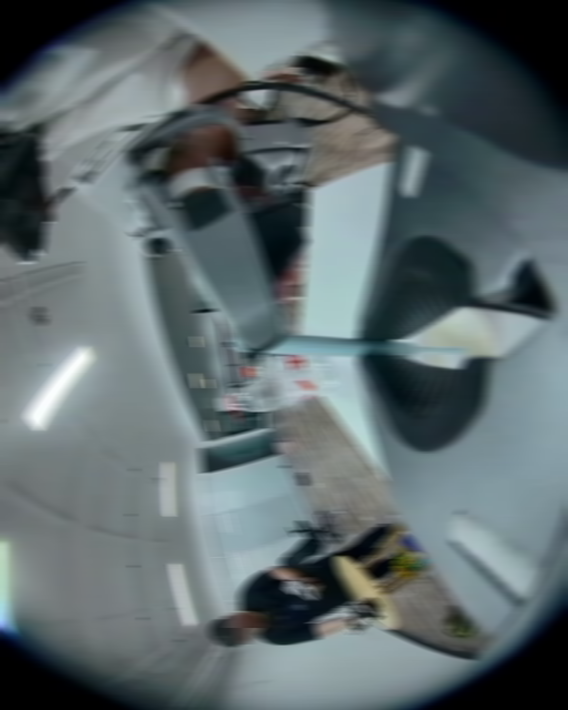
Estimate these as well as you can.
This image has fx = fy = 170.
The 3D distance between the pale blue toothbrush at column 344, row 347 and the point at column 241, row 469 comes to 5.48 m.
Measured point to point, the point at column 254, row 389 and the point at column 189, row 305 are 6.94 m apart.
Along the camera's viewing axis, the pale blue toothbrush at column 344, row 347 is 0.10 m out.
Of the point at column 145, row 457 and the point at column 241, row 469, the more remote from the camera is the point at column 241, row 469.
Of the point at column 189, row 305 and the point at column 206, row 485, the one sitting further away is the point at column 189, row 305.
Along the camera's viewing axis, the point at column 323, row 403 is 2.02 m out.
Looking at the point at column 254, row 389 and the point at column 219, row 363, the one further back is the point at column 219, row 363.
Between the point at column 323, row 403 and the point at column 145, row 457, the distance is 4.72 m.
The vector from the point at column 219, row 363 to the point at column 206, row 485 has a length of 4.10 m.
